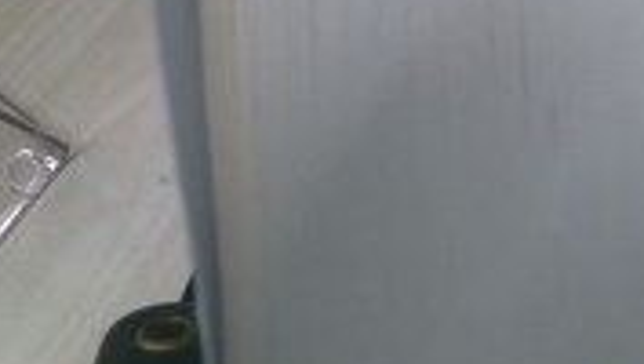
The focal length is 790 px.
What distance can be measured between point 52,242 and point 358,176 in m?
0.272

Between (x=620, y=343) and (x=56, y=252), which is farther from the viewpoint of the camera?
(x=56, y=252)

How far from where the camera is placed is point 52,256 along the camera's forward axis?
310 mm

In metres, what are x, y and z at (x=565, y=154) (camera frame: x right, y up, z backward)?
(0.019, 0.002, -0.060)

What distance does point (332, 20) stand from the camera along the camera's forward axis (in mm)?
62

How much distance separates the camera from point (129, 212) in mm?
313

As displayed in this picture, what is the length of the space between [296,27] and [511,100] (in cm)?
1.8

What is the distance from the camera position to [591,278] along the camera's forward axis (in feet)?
0.194

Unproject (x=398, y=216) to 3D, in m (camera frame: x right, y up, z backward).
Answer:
(0.006, -0.003, -0.060)

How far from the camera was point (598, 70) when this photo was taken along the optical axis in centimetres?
6.0

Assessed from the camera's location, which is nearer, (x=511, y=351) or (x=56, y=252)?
(x=511, y=351)

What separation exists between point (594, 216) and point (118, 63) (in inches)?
11.16

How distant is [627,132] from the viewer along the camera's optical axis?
60 mm

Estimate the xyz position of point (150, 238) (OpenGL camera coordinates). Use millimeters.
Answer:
(-66, -22, -312)

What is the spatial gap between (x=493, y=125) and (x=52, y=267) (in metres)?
0.277

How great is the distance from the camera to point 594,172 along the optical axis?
6.0 centimetres

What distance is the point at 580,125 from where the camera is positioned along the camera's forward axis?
0.060 m

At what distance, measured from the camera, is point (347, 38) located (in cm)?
6.1

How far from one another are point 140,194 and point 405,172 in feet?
0.869

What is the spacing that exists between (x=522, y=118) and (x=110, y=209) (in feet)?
0.889
